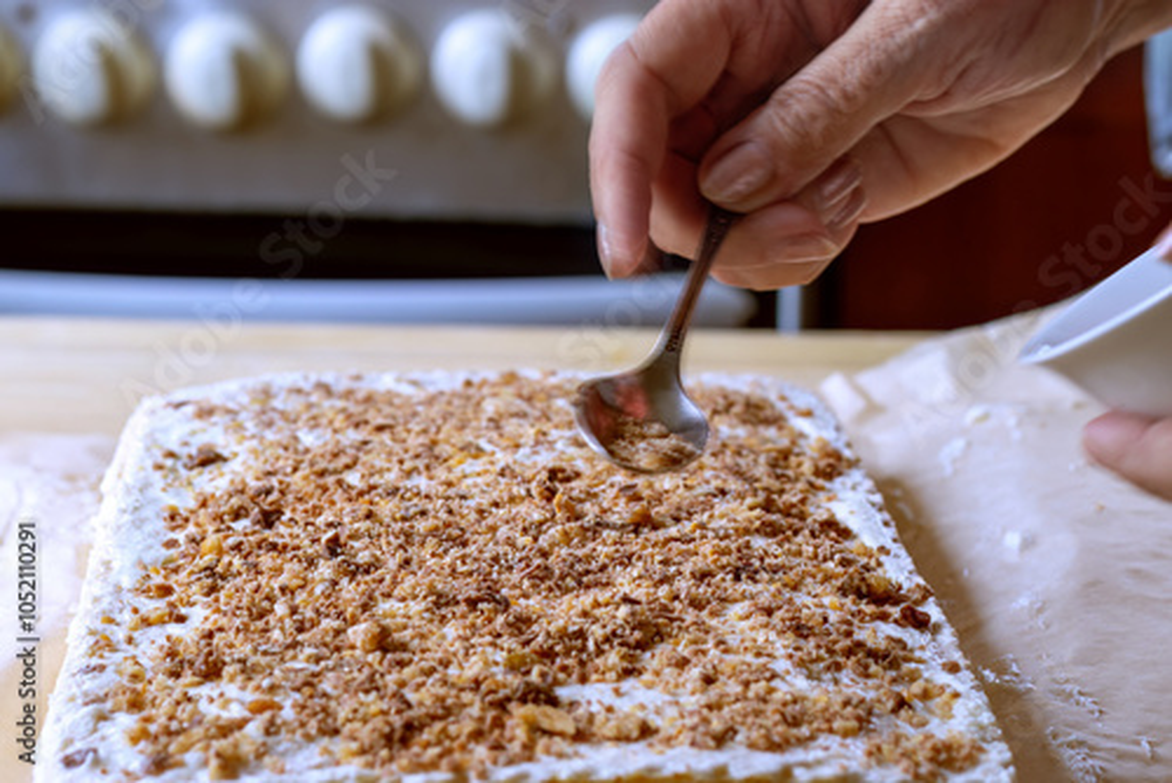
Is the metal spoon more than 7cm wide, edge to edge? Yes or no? No.
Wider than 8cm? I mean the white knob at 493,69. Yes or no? No.
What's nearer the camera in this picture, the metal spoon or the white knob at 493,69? The metal spoon.
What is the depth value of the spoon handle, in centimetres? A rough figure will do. 47cm.
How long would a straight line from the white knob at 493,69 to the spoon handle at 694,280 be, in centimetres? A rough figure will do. 22cm.
